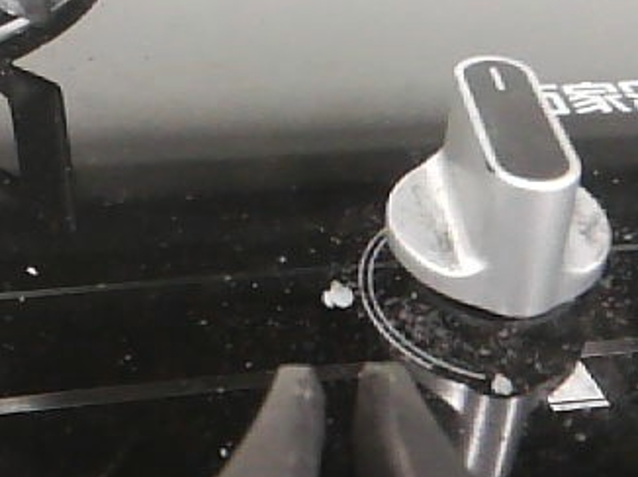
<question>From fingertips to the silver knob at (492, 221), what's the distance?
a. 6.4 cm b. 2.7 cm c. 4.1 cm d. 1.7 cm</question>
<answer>a.</answer>
